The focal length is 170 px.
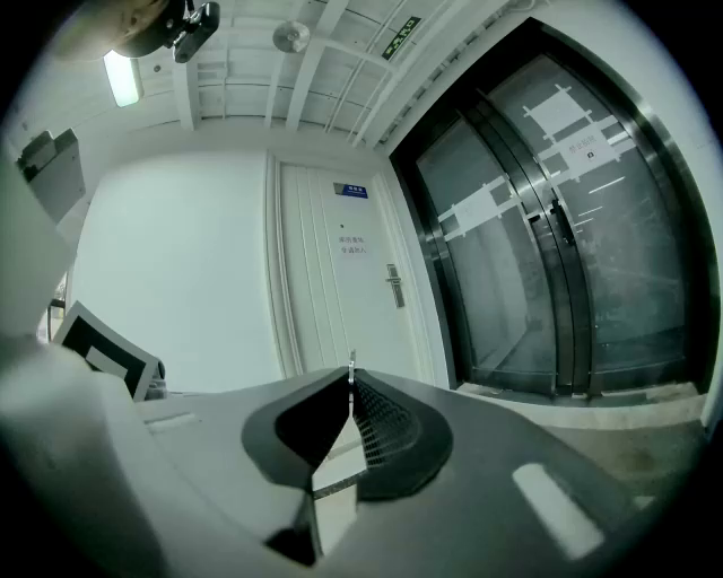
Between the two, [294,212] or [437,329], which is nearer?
[294,212]

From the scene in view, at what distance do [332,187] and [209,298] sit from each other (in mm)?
1108

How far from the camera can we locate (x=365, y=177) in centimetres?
137.1

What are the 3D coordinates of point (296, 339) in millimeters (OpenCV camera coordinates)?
(-348, 293, 884)

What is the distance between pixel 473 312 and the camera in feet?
3.94

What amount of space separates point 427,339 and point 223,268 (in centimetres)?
140.0

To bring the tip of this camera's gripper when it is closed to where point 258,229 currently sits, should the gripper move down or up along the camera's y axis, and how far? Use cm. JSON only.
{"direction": "up", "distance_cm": 37.5}

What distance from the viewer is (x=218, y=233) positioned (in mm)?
753

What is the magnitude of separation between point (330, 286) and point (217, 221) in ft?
2.52

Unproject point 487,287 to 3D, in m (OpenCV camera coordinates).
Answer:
(0.941, 0.008, 1.085)

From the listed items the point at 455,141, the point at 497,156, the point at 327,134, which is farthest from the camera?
the point at 327,134

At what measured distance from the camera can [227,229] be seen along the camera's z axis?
0.78 metres

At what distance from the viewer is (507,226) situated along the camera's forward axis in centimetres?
88.5

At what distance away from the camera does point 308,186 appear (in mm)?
1112

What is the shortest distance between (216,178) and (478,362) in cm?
233.2

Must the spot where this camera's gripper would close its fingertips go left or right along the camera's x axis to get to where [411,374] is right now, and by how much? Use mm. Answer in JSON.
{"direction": "right", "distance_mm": 391}

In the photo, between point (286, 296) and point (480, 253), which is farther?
point (480, 253)

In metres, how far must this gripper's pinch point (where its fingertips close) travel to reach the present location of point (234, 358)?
0.88

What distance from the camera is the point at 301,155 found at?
1105mm

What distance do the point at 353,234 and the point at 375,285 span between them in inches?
15.70

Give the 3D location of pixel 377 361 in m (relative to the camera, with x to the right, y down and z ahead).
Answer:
(0.119, 0.499, 1.064)

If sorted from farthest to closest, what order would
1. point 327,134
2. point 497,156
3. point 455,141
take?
point 327,134 → point 455,141 → point 497,156

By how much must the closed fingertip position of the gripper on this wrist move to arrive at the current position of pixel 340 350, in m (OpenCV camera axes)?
(-0.108, 0.333, 0.874)

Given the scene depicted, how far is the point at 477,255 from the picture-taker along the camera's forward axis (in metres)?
1.12

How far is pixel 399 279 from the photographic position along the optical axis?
1.27m

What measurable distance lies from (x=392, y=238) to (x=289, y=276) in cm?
82.9

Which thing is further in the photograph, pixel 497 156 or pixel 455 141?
pixel 455 141
